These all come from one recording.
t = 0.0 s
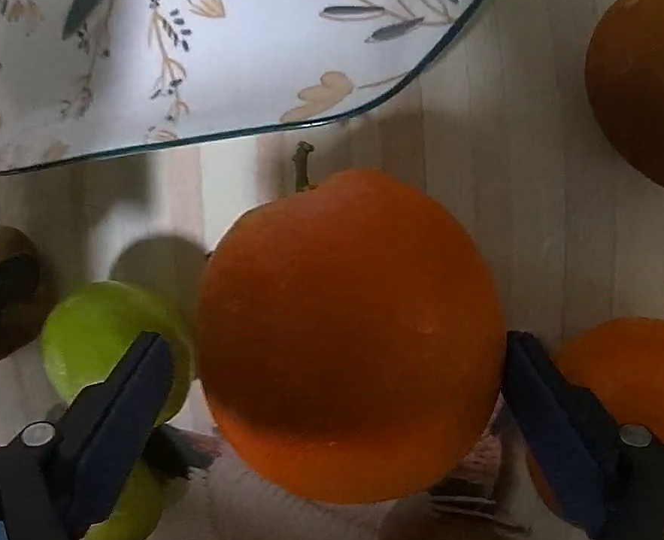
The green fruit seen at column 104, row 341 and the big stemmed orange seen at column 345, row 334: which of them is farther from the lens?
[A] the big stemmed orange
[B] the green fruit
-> B
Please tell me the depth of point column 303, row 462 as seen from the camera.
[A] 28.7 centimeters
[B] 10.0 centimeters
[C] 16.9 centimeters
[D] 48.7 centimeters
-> B
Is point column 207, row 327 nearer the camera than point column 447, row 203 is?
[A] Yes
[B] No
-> A
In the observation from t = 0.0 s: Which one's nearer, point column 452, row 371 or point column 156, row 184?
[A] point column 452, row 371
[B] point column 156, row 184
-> A
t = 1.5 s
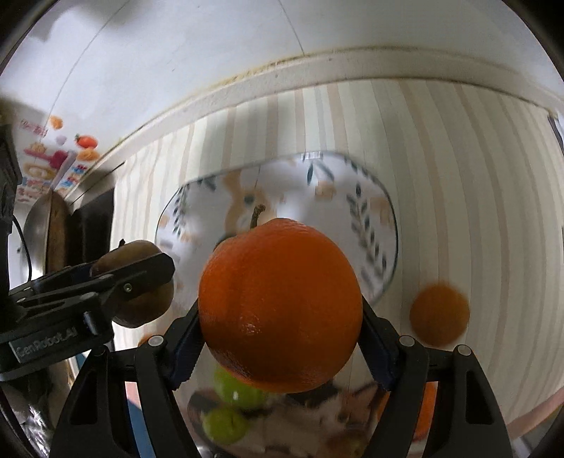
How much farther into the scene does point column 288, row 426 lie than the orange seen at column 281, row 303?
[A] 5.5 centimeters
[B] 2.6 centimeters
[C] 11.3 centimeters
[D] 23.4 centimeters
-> C
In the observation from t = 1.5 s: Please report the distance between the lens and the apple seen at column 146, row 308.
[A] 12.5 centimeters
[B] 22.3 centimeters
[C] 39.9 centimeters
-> A
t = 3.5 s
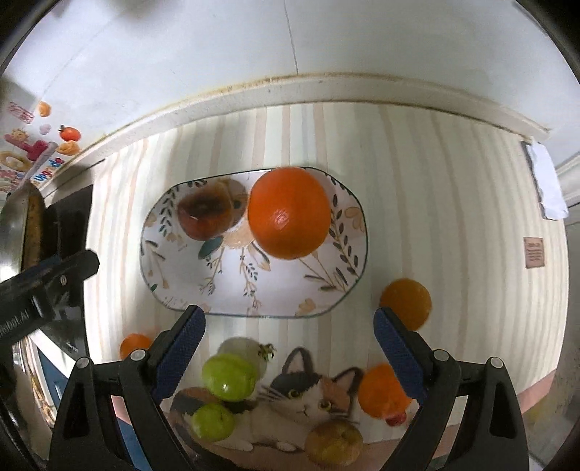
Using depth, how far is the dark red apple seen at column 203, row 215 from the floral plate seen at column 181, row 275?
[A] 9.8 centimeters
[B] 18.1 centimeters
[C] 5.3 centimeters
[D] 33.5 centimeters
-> A
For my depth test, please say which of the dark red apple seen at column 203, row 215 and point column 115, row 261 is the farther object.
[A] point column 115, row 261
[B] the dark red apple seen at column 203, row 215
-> A
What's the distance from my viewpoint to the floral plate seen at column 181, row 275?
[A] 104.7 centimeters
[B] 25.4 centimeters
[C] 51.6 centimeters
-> B
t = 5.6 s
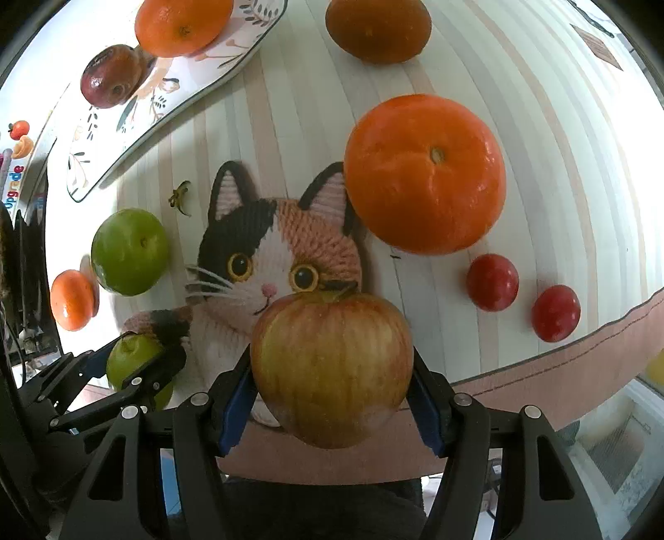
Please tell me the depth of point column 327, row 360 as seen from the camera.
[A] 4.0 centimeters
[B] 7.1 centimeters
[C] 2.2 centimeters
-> B
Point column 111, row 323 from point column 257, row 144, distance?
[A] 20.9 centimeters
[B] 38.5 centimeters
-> A
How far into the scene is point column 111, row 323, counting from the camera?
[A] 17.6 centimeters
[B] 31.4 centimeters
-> A
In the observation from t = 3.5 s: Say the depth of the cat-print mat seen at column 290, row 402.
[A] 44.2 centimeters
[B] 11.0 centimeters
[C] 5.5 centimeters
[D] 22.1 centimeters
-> D
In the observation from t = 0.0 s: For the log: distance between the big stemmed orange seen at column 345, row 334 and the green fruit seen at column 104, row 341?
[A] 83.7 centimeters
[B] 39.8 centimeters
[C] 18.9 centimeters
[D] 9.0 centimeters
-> D
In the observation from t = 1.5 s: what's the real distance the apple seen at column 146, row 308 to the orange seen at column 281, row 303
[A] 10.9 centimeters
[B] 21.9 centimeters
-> A
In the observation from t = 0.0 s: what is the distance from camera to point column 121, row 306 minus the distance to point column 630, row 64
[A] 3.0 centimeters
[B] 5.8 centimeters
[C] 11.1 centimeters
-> B
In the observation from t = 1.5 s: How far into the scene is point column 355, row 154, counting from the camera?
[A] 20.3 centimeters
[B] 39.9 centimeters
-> A
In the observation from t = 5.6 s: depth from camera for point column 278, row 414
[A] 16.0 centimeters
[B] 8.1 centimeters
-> B
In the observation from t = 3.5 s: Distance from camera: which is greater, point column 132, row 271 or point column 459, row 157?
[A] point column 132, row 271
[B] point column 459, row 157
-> A
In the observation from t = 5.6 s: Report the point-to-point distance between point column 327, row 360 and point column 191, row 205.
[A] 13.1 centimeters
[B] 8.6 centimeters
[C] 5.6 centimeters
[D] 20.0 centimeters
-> A
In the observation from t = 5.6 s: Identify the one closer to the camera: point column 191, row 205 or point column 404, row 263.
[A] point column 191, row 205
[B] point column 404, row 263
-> B
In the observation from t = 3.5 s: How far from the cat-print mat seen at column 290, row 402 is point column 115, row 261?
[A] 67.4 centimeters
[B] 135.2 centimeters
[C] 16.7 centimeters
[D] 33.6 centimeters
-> D
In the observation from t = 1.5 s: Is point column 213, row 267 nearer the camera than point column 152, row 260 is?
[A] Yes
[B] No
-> A
